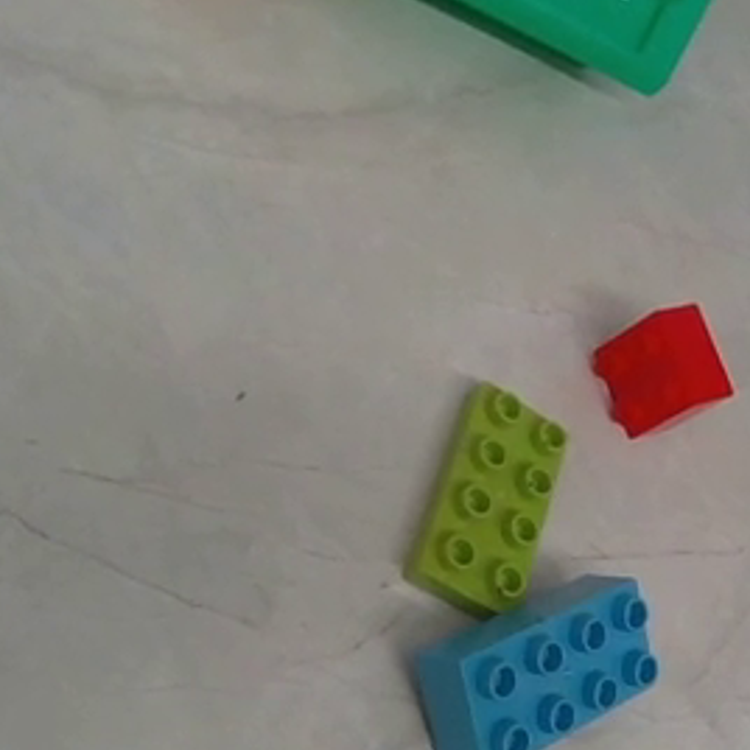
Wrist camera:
Vertical direction of the red lego at (656, 368) from the light blue lego at (558, 661) in the frame: up
The direction the red lego at (656, 368) must move sideways to be horizontally centred in the image is left.
